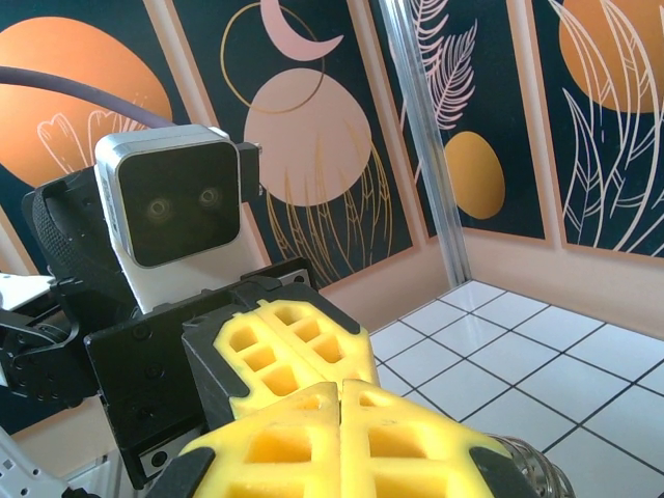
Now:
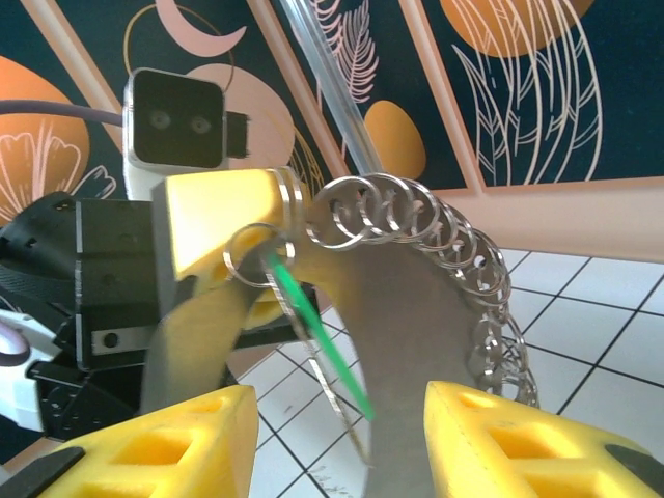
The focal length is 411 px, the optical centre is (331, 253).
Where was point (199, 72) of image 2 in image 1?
[289, 74]
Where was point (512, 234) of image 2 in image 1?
[586, 300]
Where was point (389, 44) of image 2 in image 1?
[490, 75]
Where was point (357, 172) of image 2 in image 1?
[427, 201]
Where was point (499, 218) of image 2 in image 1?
[575, 278]
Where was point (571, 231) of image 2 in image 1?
[659, 312]
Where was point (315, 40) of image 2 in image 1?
[410, 59]
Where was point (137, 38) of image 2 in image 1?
[236, 33]
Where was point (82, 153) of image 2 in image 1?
hidden
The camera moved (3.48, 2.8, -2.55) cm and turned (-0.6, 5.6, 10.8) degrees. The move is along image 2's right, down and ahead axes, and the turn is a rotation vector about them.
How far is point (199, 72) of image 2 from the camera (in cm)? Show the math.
In image 1: (289, 74)
Lens distortion: small
Corrected for the turn = (289, 74) rotated by (0.6, -5.6, -10.8) degrees = (214, 81)
Shift in x = 214 − 199 = 15 px
Pixels from centre = 214 − 331 = -117 px
Depth = (focal length × move right − pixels from centre × move ahead) / shift = (411 × 3.48 − (-117) × (-2.55)) / 15 = (1430.28 − 298.35) / 15 = 1131.93 / 15 = 75.5 cm
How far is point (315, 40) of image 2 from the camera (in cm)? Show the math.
In image 1: (410, 59)
Lens distortion: small
Corrected for the turn = (410, 59) rotated by (0.6, -5.6, -10.8) degrees = (332, 48)
Shift in x = 332 − 315 = 17 px
Pixels from centre = 332 − 331 = 1 px
Depth = (focal length × move right − pixels from centre × move ahead) / shift = (411 × 3.48 − 1 × (-2.55)) / 17 = (1430.28 − (-2.55)) / 17 = 1432.83 / 17 = 84.3 cm
